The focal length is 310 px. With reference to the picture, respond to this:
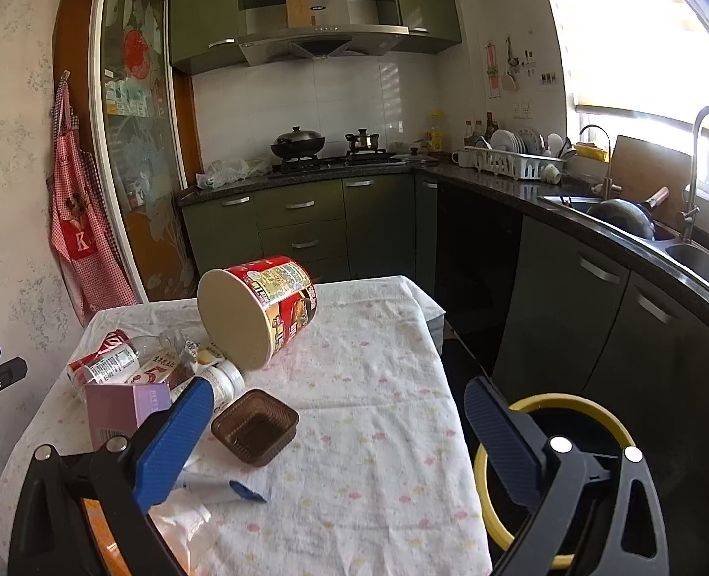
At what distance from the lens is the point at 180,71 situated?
1.31 meters

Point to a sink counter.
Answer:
[664,266]

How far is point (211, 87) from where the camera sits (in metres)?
1.55

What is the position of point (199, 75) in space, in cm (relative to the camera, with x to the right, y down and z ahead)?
(-102.4, -145.4, 148.4)

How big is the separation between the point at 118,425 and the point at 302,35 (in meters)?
1.79

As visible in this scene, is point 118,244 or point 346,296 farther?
point 118,244

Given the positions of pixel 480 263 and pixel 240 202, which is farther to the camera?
pixel 240 202

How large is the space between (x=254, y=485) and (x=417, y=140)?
2210 mm

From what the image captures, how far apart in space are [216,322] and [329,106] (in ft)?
6.24

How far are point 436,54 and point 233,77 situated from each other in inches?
56.65

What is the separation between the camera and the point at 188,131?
1.53 m

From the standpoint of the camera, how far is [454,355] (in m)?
1.32

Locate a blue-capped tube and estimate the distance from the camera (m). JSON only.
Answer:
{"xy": [223, 489], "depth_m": 0.186}

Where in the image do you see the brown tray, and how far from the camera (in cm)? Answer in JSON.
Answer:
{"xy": [255, 427], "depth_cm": 26.3}

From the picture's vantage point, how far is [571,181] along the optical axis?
3.321 ft

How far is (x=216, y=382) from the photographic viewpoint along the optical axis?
11.14 inches

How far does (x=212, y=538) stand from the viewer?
0.541ft

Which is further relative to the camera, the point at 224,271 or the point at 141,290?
the point at 141,290

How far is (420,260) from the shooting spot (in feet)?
5.61

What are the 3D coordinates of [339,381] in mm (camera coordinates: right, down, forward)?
(-16, 107, 334)
